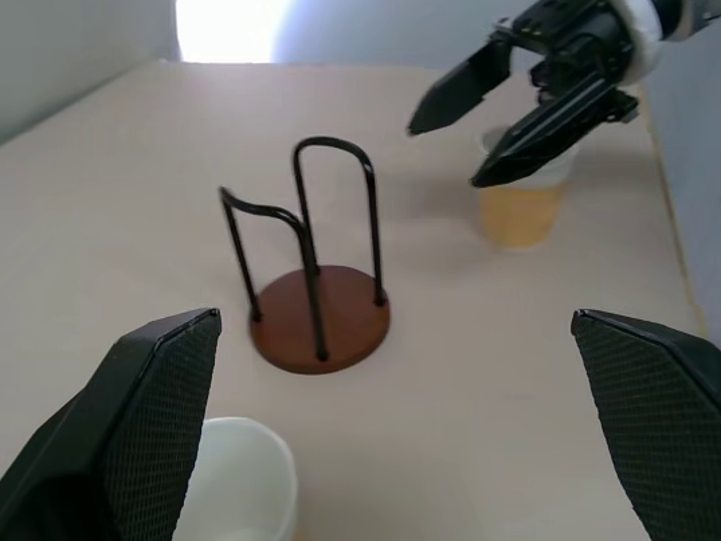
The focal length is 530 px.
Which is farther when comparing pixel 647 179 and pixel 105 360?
pixel 647 179

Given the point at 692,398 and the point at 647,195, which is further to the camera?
the point at 647,195

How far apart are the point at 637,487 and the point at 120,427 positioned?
0.08m

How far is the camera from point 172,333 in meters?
0.08

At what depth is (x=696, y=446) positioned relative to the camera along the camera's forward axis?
69mm

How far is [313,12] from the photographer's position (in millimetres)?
900

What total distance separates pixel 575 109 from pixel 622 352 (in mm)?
231

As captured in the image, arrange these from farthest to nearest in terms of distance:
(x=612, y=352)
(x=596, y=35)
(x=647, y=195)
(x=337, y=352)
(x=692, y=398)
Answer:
1. (x=647, y=195)
2. (x=337, y=352)
3. (x=596, y=35)
4. (x=612, y=352)
5. (x=692, y=398)

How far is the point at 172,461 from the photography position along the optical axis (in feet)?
0.25

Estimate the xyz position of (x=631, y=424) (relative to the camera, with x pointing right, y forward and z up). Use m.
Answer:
(0.043, 0.085, -0.025)

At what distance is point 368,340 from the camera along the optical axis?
1.170 feet

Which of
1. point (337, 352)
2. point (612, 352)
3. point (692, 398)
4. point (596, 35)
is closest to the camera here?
point (692, 398)

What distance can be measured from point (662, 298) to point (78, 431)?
0.40 metres

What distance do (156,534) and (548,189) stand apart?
37.9 centimetres

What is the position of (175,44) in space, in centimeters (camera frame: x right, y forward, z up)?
(-33.8, 95.6, 41.2)

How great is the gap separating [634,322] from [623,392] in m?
0.01

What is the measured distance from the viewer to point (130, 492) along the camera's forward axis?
6.3cm

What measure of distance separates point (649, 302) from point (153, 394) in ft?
1.26

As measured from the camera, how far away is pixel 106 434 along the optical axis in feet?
0.19

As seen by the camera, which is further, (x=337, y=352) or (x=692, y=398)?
(x=337, y=352)

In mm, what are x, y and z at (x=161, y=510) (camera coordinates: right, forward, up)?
(-28, 71, -34)

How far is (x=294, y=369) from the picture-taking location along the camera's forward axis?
34.9 cm

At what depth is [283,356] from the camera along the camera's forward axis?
0.35 meters
